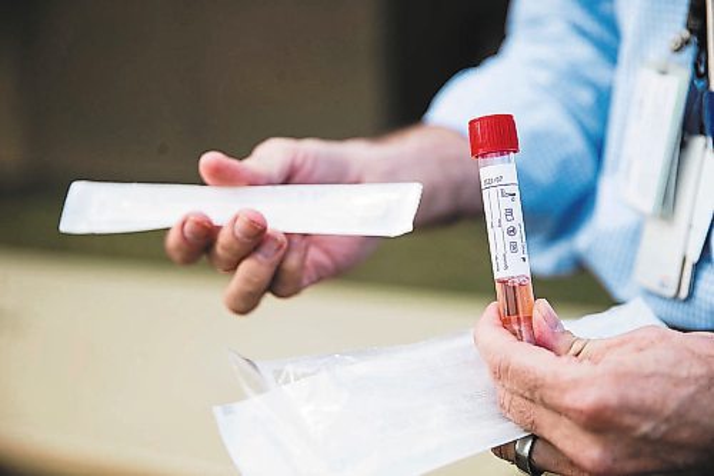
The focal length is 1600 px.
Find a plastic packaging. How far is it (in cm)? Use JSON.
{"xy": [229, 200], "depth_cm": 82.1}
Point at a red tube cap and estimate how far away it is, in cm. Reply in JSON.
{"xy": [493, 135], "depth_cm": 67.7}
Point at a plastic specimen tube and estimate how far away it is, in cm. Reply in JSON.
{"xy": [503, 220], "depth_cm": 68.1}
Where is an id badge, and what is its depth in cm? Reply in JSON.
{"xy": [679, 227], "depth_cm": 82.9}
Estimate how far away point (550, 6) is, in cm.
99.9
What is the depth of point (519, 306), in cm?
68.8
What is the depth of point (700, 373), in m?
0.656
